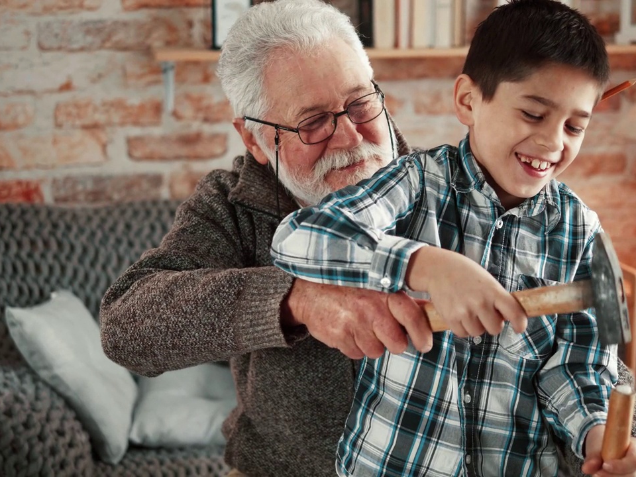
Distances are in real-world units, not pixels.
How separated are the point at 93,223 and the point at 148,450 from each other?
2.38 ft

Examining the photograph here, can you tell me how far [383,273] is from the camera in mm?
954

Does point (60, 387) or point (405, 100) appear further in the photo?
point (405, 100)

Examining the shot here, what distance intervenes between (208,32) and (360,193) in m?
1.98

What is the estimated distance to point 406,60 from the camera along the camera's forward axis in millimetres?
3057

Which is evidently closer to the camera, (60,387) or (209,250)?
(209,250)

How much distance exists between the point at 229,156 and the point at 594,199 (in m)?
1.40

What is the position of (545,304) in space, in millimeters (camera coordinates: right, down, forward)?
(240, 69, 888)

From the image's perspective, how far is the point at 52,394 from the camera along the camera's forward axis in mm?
2223

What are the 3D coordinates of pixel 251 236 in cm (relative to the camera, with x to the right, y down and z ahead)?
(-12, 0, 153)

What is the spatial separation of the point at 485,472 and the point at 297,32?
2.68 feet

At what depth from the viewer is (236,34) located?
157cm

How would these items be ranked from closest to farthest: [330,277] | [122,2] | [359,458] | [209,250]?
[330,277] → [359,458] → [209,250] → [122,2]

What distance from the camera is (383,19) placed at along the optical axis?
9.25ft

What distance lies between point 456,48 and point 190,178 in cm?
102

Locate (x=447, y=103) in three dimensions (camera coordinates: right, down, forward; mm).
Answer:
(474, -493, 3095)

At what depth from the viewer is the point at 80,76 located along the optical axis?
9.34ft

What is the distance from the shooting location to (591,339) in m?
1.15

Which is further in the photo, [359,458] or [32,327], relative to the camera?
[32,327]

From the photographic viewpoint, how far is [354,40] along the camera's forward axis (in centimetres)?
156

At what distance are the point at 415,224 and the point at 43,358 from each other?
1468mm

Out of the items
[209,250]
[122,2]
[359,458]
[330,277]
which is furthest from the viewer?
[122,2]

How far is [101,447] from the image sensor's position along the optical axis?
7.45 feet
